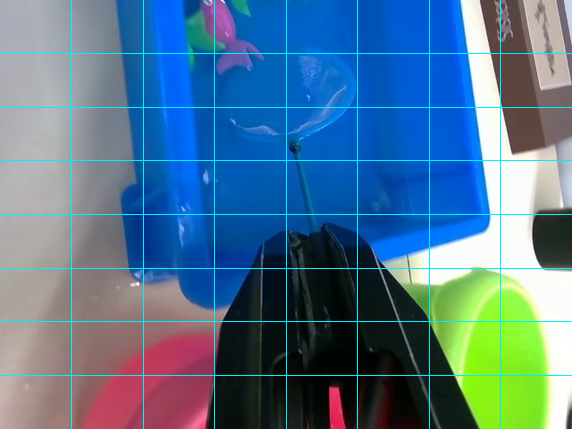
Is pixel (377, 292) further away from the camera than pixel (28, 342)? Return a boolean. false
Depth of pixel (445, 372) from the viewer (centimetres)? 5.7 centimetres
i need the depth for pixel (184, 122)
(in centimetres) 11.0 centimetres
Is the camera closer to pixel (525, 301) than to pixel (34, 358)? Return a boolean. false
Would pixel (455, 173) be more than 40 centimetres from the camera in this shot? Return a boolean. false
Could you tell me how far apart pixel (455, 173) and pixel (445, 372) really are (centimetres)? 18.9 centimetres
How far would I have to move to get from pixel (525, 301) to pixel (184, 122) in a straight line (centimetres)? 20.6 centimetres
